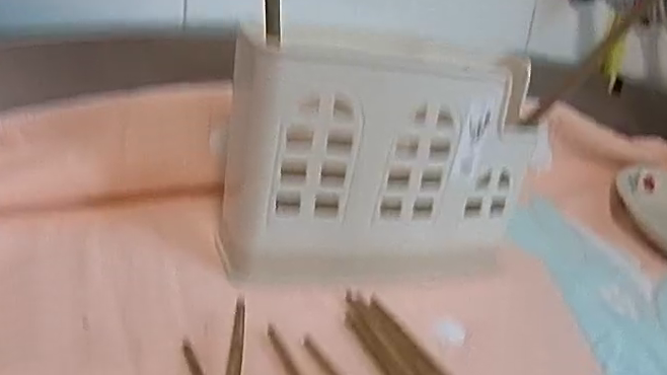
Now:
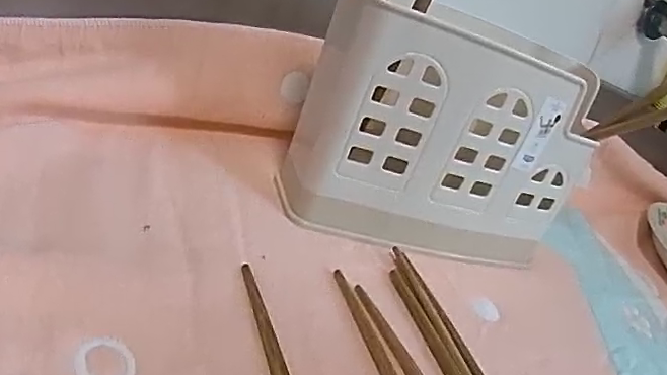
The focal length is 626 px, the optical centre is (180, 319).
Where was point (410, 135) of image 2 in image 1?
[333, 173]
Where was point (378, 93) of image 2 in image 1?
[291, 139]
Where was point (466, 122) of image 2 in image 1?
[390, 146]
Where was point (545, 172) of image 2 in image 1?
[489, 175]
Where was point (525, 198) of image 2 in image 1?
[473, 206]
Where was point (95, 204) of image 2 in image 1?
[34, 305]
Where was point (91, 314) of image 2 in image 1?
out of view
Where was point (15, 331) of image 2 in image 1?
out of view
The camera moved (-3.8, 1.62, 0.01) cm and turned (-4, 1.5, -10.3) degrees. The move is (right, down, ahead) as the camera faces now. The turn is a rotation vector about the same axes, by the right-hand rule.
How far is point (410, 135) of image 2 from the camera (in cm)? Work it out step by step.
Match in image 1: (333, 173)
Lens distortion: too large to triangulate
Depth ≈ 31.9 cm
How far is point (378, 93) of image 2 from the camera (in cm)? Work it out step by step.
Match in image 1: (291, 139)
Lens distortion: too large to triangulate
Depth ≈ 30.6 cm
